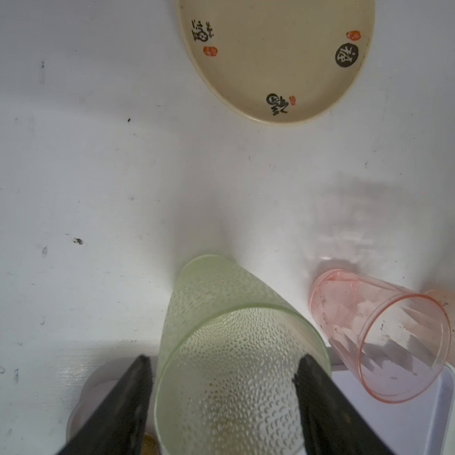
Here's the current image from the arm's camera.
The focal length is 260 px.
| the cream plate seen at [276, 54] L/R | right |
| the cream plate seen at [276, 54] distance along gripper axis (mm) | 171 |
